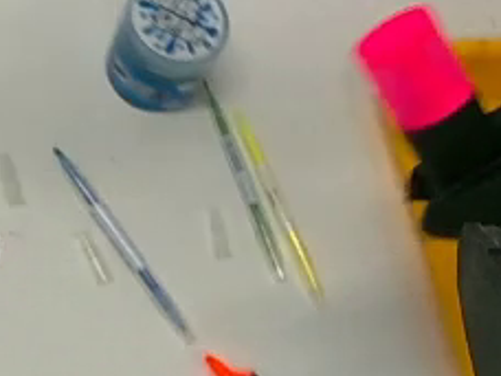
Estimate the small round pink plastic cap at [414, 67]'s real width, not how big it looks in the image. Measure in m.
0.026 m
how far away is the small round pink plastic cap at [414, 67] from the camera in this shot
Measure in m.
0.265 m
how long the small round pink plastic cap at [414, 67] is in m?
0.036 m
